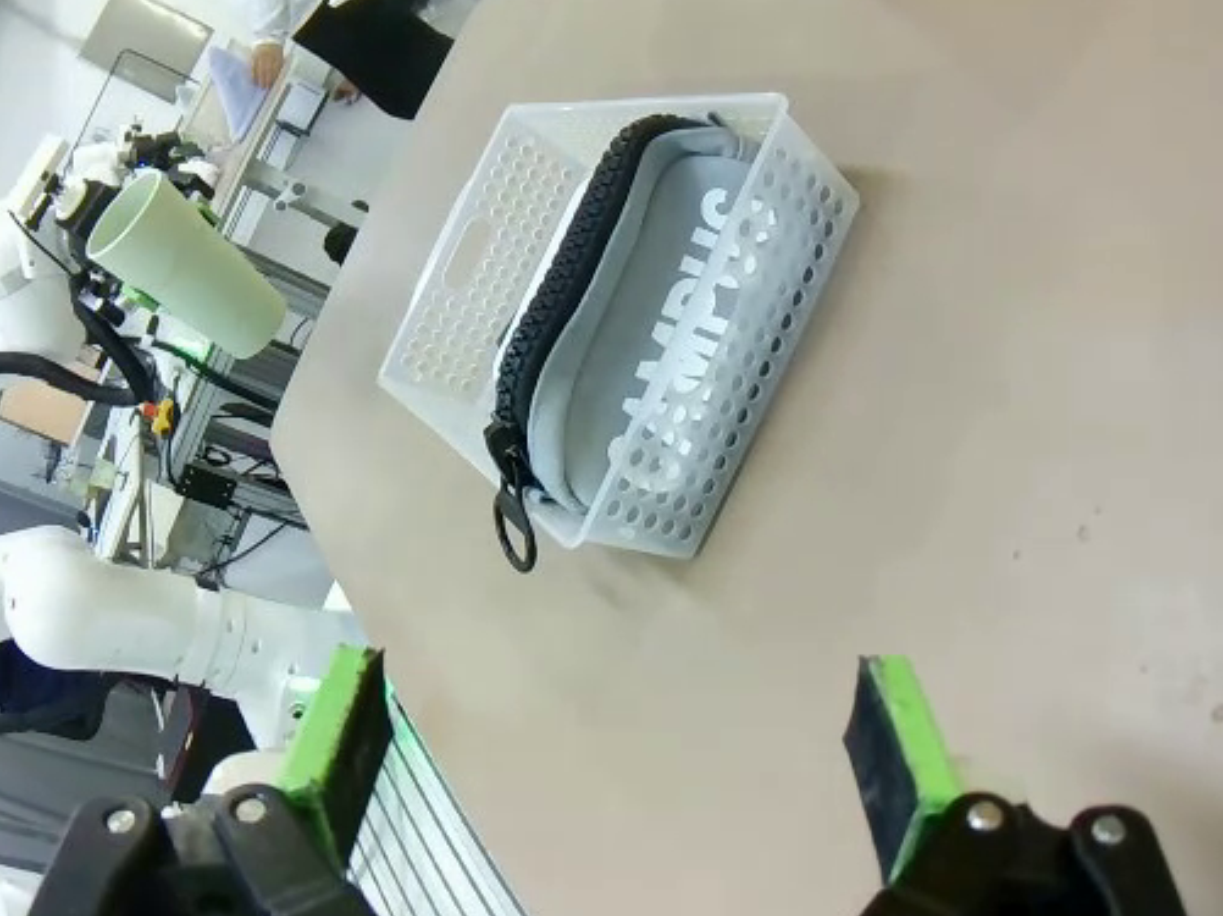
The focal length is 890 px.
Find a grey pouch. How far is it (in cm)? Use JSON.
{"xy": [582, 338], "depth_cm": 39.2}
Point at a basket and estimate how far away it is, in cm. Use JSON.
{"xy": [762, 252], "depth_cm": 37.3}
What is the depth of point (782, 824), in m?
0.316
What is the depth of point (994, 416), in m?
0.307
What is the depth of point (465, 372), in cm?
61.8
